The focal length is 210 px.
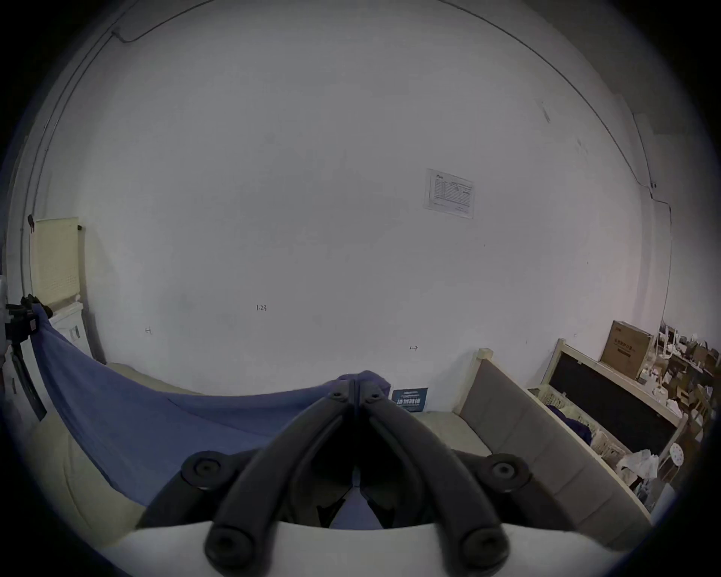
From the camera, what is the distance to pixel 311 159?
0.65m

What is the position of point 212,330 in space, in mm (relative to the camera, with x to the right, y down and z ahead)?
(-602, 169, 721)

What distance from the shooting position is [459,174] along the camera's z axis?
2.354ft

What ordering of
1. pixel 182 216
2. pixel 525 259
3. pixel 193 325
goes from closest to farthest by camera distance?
pixel 182 216 < pixel 193 325 < pixel 525 259

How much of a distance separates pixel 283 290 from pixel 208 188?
0.50 m

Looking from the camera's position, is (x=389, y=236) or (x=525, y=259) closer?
(x=389, y=236)

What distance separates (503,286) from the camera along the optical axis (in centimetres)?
84.5

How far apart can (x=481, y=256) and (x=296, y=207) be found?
0.75 metres

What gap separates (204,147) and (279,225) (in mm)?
490

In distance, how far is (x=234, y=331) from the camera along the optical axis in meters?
0.74

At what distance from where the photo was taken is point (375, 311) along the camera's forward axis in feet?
2.59

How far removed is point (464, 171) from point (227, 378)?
1.33m

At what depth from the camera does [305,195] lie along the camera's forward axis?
672mm

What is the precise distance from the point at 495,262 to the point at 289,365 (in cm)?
97.4

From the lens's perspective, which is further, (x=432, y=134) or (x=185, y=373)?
(x=185, y=373)

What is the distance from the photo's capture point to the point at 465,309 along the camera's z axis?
83.9cm

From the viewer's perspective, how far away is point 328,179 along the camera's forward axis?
2.197ft

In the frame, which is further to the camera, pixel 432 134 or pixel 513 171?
pixel 513 171

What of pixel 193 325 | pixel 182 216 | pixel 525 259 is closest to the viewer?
pixel 182 216

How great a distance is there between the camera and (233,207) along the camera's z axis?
2.113ft

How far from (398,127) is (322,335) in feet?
2.77

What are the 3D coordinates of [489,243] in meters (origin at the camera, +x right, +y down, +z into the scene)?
(0.551, -0.195, 0.795)

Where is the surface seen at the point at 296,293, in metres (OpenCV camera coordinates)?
(-0.228, 0.017, 0.739)
